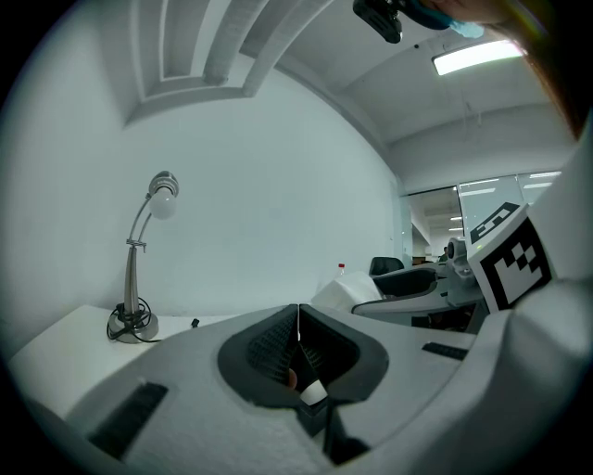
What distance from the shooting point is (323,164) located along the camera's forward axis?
2.851 feet

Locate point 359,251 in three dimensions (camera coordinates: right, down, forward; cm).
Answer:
(50.7, 12.0, 106.6)

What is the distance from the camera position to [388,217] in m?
1.528

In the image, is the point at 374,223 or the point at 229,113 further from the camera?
the point at 374,223

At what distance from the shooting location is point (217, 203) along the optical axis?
499mm

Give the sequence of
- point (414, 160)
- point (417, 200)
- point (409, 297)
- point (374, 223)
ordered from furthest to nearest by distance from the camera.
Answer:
point (417, 200) → point (414, 160) → point (374, 223) → point (409, 297)

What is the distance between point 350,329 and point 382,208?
5.535 feet

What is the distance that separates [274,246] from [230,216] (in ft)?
0.766

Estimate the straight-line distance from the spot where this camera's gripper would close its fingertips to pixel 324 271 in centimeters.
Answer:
74.2

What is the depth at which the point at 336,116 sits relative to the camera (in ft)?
3.488

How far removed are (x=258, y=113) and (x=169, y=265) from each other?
84.5 cm

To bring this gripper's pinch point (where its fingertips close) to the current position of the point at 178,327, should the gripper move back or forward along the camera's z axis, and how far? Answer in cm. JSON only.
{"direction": "forward", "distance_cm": 19.5}

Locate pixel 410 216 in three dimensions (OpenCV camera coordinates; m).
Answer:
(2.021, -0.361, 2.069)

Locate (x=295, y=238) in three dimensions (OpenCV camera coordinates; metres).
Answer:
(-0.009, 0.010, 0.702)

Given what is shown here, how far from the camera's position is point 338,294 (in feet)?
0.484

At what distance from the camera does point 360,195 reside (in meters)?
1.128

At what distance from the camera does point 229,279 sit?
0.509 metres

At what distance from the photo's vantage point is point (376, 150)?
1.923m

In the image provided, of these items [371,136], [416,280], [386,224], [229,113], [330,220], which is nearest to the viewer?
[416,280]

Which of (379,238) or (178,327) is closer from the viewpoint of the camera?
(178,327)

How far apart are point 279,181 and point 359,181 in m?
0.822

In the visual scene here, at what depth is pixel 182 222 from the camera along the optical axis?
0.424m

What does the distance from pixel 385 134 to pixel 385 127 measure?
0.173m

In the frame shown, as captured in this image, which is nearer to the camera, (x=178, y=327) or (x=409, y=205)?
(x=178, y=327)

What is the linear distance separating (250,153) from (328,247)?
26.22 inches

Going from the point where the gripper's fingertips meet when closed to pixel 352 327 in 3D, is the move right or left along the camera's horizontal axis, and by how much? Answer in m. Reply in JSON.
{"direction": "right", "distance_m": 0.022}

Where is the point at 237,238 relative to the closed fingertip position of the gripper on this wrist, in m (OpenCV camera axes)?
(-0.247, -0.046, 0.430)
